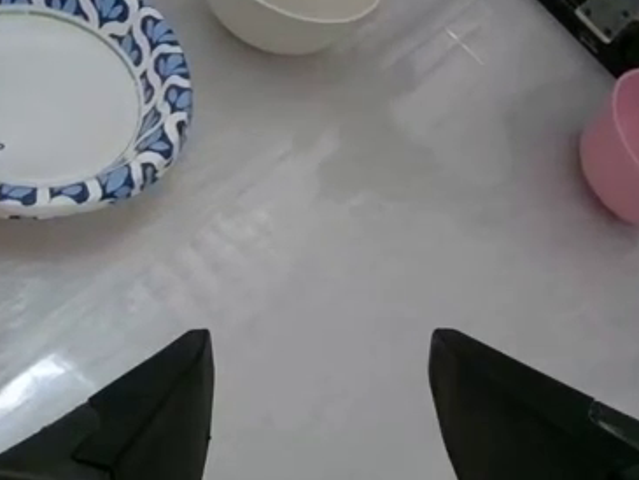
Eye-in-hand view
end effector tip to the blue-patterned bowl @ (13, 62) distance:
336 millimeters
